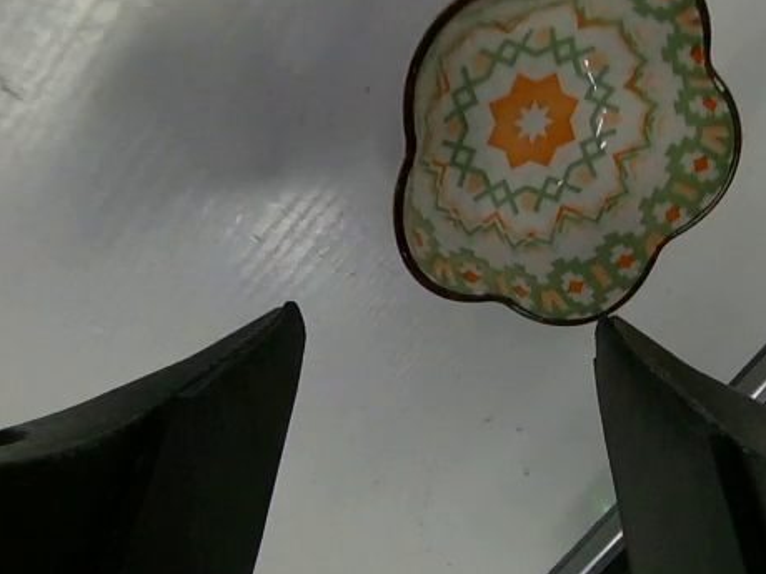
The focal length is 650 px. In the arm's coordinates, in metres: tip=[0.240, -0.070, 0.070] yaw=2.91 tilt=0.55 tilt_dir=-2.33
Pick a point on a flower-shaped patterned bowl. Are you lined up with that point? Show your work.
Flower-shaped patterned bowl: at (573, 117)
Spot straight below the gripper: (425, 283)
Gap right in the image: about 0.054 m
Gap up in the image: about 0.033 m
Image right, in the arm's axes = (cos(yaw), sin(yaw)) = (cos(2.91), sin(2.91)) = (-0.973, 0.230)
Image up, in the arm's axes = (-sin(yaw), cos(yaw)) = (-0.230, -0.973)
Move = gap right * image right + gap up * image up = 0.054 * (-0.973, 0.230) + 0.033 * (-0.230, -0.973) = (-0.060, -0.020) m
New position = tip + move = (0.240, -0.070) + (-0.060, -0.020) = (0.180, -0.090) m
Length of the move = sqrt((-0.060)^2 + (-0.020)^2) = 0.063 m
Lined up (within 0.02 m)? 0.063 >= 0.02, so no
